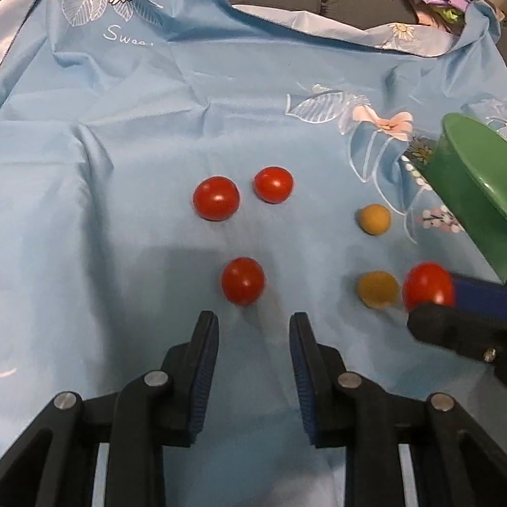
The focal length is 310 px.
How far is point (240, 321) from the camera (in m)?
0.179
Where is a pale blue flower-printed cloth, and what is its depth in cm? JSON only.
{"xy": [36, 252], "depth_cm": 15.7}
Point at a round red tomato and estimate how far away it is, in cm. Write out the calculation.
Pixel: (214, 197)
Edges: (192, 198), (239, 198)
Apparent size = 239 - 192 = 47 px
Real size ≈ 3.2 cm
Depth = focal length * real size / apparent size = 310 * 3.2 / 47 = 21.1 cm
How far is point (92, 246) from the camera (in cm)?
16.0
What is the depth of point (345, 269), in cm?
21.7
